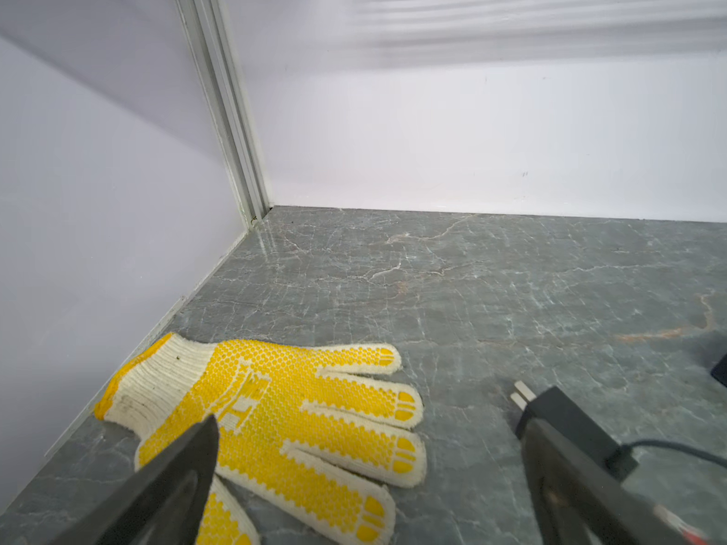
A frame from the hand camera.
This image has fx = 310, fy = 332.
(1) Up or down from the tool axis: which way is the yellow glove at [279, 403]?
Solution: down
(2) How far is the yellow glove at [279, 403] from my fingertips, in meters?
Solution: approx. 0.153 metres
